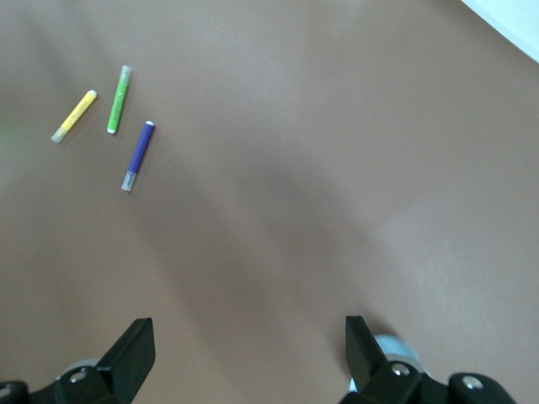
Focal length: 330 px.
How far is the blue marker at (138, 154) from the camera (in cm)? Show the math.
Physical size: about 13.1 cm
Edges: (125, 189), (151, 122)
Size in pixels = sqrt((151 - 125)^2 + (189 - 122)^2) = 72 px
Depth = focal length * physical size / size in pixels = 330 * 13.1 / 72 = 60.0 cm
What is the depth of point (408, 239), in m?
0.44
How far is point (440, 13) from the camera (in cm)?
46.1
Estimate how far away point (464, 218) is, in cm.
42.2
